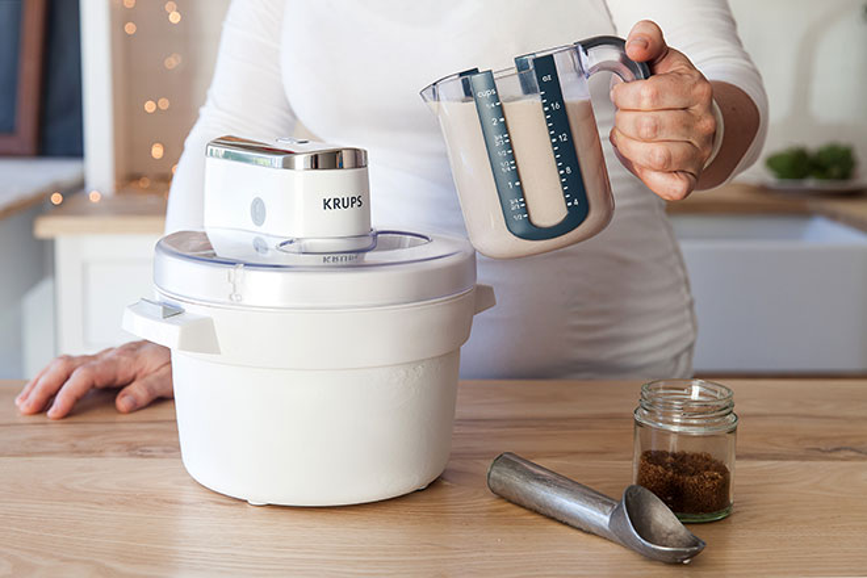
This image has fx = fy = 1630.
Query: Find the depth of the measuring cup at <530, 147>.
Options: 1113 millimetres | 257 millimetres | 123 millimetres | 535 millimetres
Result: 1113 millimetres
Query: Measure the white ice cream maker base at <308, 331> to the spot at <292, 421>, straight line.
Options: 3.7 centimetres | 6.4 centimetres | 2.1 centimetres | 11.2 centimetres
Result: 6.4 centimetres
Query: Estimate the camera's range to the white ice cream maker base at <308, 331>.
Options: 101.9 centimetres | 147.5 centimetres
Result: 101.9 centimetres
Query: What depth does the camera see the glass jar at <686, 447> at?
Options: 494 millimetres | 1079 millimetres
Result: 1079 millimetres
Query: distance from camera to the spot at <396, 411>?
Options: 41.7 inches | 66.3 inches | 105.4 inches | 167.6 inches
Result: 41.7 inches
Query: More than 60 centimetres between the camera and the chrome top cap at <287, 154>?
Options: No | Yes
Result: Yes
